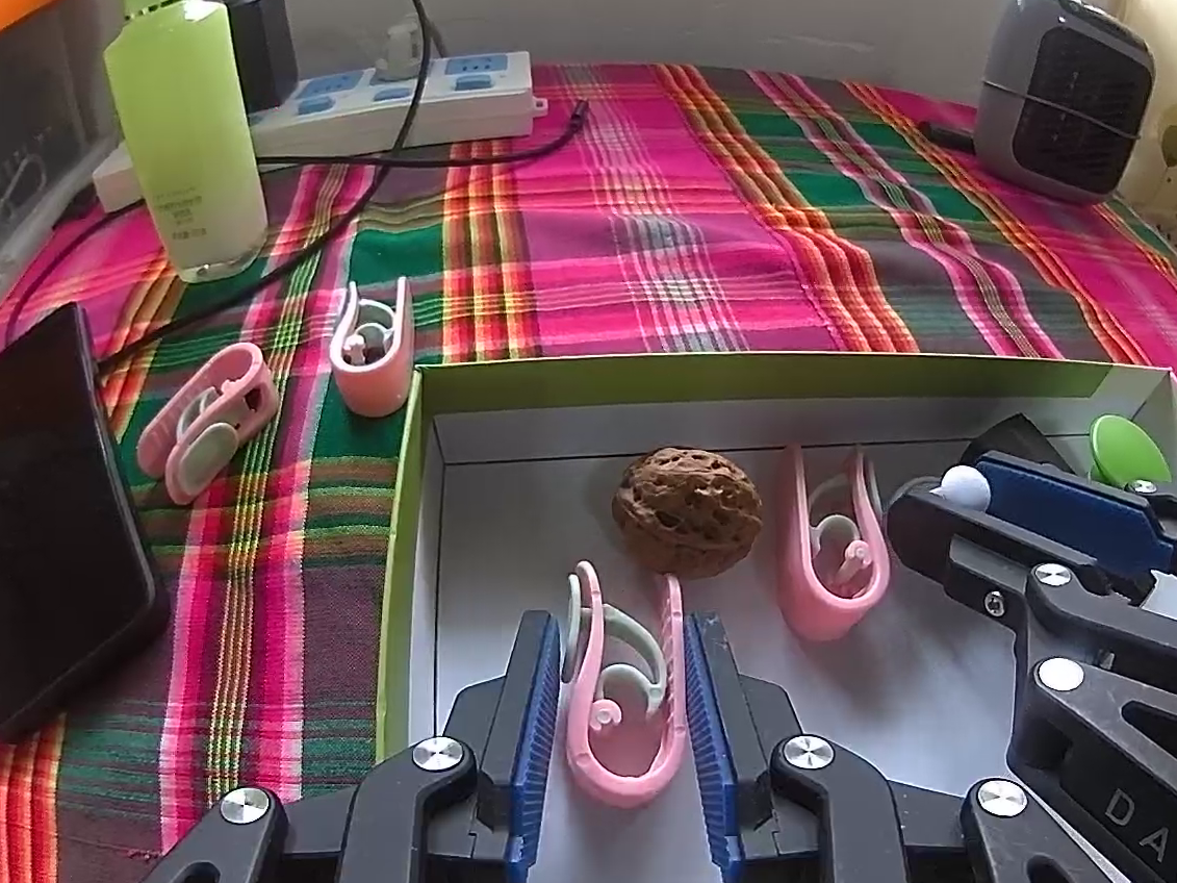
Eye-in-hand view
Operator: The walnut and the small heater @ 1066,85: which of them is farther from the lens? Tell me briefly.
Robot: The small heater.
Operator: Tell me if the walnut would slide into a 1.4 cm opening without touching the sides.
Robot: no
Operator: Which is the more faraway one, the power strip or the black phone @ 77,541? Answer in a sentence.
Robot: The power strip sits farther back.
